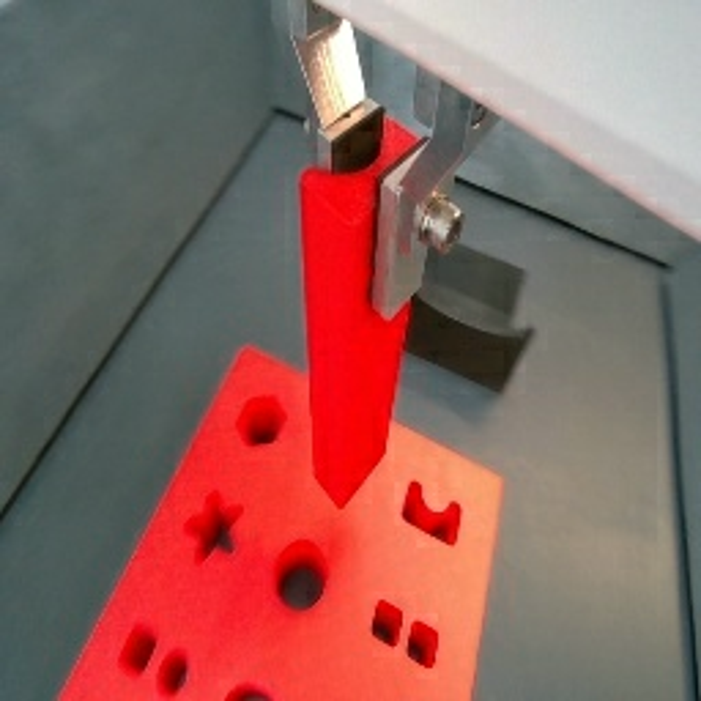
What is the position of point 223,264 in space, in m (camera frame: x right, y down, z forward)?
(-0.132, -0.074, 0.474)

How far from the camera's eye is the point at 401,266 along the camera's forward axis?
0.131 m

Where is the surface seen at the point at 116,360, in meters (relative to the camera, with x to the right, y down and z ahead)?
(-0.217, 0.005, 0.409)

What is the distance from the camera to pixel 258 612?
27.6cm

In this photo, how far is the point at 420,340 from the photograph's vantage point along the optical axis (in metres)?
0.423

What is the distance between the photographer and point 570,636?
0.329 m

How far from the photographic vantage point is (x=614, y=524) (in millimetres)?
372

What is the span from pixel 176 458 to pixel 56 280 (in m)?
0.148

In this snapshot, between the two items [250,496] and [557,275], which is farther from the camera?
[557,275]

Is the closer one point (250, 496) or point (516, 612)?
point (250, 496)

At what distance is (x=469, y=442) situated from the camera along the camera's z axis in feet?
1.309

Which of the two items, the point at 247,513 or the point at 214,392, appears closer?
the point at 247,513

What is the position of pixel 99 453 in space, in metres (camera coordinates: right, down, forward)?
(-0.209, 0.064, 0.367)

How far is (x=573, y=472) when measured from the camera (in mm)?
392

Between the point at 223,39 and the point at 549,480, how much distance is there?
0.496 meters

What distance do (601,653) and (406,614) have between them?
0.167 meters

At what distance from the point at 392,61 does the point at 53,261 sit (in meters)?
0.422

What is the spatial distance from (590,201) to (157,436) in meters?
0.531

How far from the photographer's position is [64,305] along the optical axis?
36.1 cm

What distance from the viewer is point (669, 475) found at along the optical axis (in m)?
0.397

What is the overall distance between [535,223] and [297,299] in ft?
1.037

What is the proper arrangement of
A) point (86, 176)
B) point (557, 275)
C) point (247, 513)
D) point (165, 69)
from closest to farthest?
1. point (247, 513)
2. point (86, 176)
3. point (165, 69)
4. point (557, 275)

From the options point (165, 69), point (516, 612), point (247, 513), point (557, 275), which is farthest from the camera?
point (557, 275)
